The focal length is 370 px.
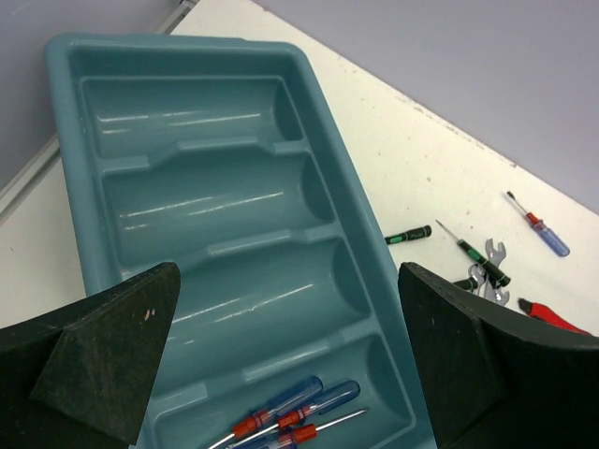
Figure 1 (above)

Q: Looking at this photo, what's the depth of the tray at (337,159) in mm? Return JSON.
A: {"value_mm": 437}
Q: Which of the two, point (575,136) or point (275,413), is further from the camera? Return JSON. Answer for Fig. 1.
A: {"value": "point (575,136)"}
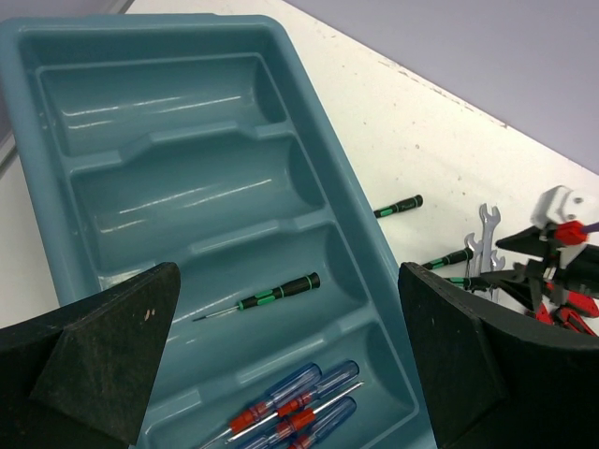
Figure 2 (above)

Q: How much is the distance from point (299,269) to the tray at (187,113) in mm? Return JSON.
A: {"value_mm": 235}
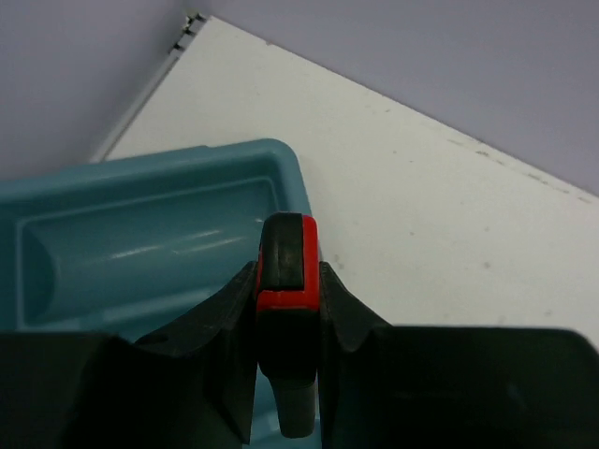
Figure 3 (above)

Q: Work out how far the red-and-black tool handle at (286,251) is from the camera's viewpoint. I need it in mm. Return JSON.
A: {"value_mm": 117}
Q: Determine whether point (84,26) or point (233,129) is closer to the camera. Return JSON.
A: {"value": "point (84,26)"}
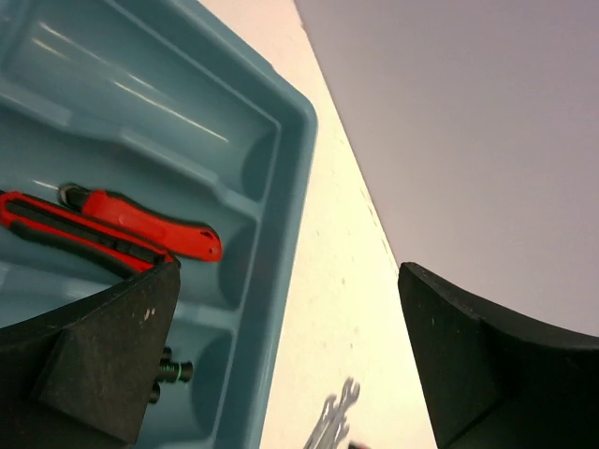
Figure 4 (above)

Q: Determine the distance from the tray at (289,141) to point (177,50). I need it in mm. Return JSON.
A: {"value_mm": 148}
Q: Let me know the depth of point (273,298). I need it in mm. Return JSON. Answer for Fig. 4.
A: {"value_mm": 363}
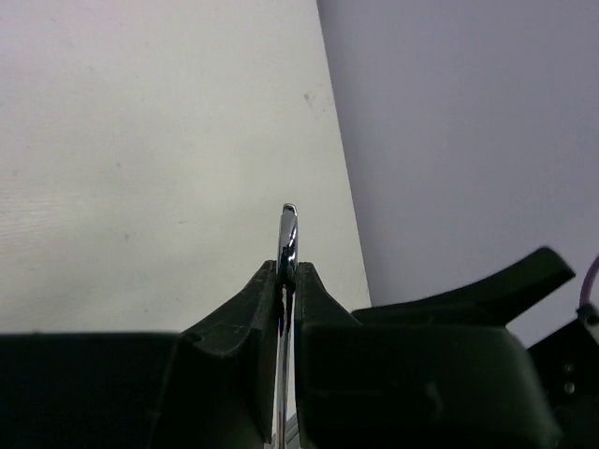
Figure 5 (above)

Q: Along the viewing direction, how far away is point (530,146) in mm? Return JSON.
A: {"value_mm": 572}
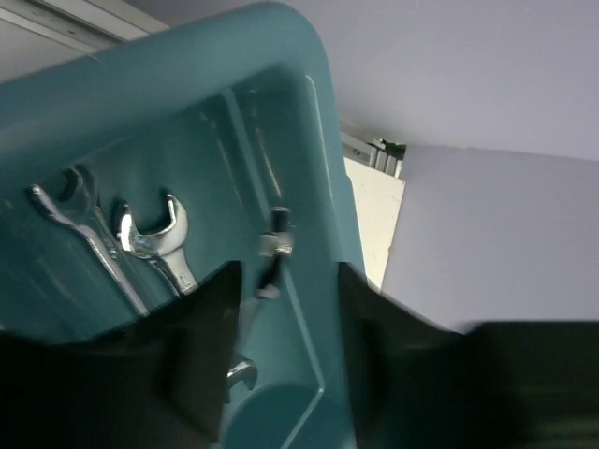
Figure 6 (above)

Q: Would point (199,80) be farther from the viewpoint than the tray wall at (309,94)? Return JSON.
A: {"value": false}
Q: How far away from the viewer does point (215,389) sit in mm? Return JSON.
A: {"value_mm": 105}
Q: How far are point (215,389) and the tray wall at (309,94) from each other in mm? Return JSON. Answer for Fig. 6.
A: {"value_mm": 115}
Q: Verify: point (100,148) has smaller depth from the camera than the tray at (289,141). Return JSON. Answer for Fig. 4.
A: {"value": true}
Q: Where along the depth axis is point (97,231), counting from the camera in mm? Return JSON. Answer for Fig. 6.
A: {"value_mm": 171}
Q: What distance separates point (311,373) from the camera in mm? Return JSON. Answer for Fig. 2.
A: {"value_mm": 383}
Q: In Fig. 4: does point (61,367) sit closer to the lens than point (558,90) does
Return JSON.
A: {"value": true}
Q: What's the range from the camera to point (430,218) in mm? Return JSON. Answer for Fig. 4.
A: {"value_mm": 633}
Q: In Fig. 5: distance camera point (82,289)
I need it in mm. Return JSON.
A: {"value_mm": 287}
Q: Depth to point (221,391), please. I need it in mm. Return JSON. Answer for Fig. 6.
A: {"value_mm": 112}
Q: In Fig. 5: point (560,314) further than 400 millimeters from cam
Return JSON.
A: {"value": true}
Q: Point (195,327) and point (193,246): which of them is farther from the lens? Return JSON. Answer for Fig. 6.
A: {"value": "point (193,246)"}
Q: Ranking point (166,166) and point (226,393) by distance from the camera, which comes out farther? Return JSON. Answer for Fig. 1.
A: {"value": "point (166,166)"}
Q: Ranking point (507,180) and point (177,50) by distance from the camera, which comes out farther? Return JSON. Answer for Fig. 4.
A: {"value": "point (507,180)"}
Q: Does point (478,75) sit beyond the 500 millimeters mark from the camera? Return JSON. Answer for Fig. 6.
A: {"value": false}
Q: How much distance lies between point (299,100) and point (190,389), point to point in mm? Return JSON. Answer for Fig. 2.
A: {"value_mm": 326}
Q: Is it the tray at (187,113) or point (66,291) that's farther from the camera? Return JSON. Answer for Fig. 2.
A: {"value": "tray at (187,113)"}
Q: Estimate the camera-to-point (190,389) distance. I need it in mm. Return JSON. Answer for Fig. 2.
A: {"value_mm": 313}
